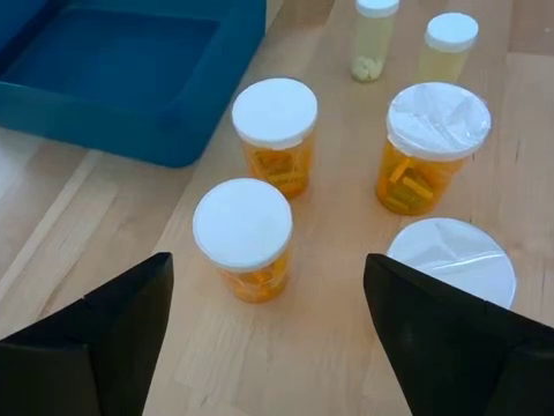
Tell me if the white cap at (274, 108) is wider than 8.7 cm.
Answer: No
